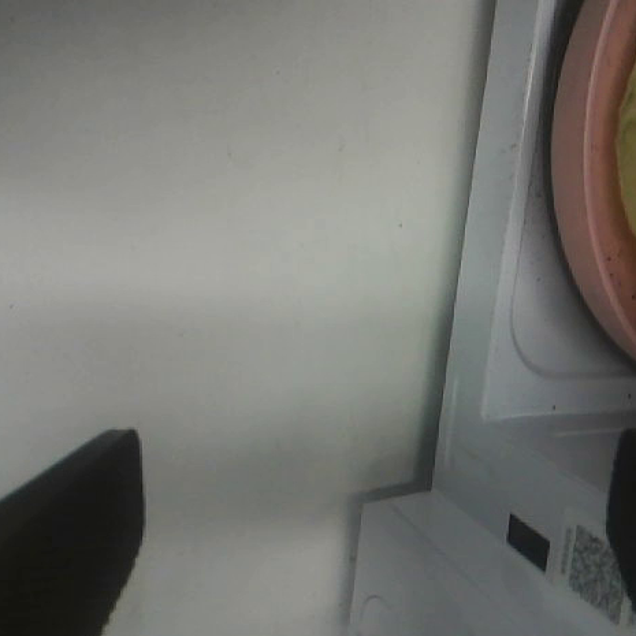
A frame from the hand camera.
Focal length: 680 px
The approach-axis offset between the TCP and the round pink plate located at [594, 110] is 15.4 cm.
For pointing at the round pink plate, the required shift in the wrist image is up.
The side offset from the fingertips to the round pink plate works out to 8.1 cm to the right.
